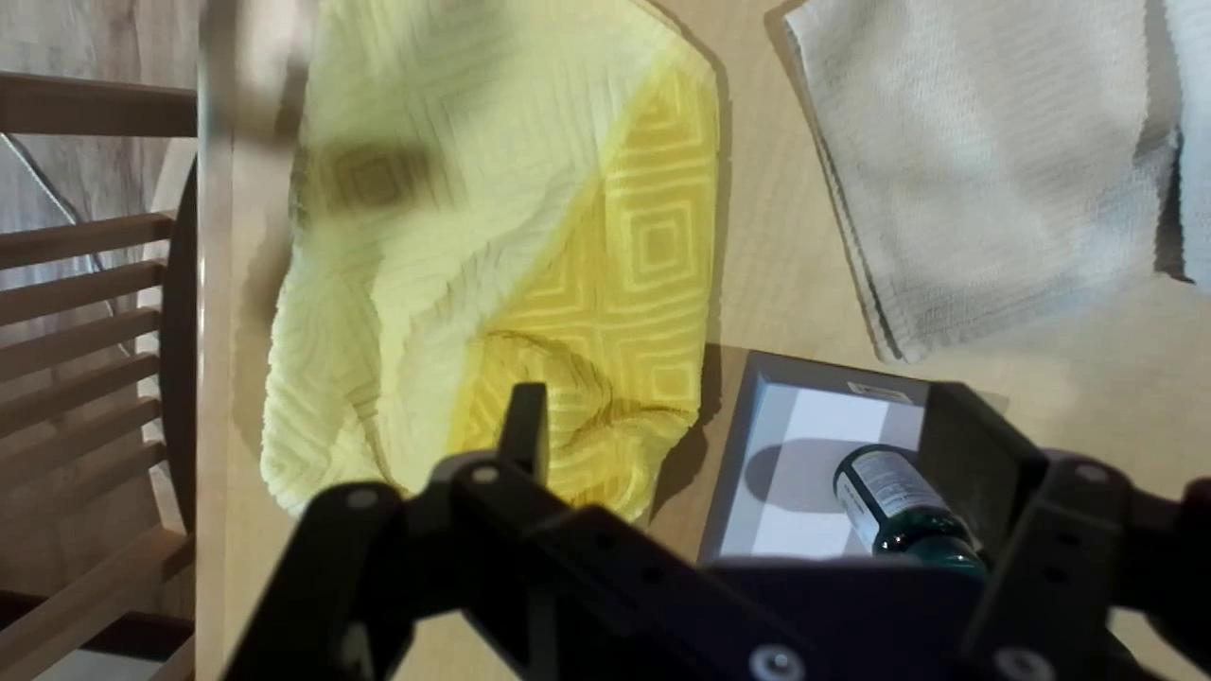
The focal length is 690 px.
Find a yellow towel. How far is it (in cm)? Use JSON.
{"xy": [506, 166], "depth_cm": 38.0}
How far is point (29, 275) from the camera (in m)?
0.56
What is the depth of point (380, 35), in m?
0.36
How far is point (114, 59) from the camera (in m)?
1.12
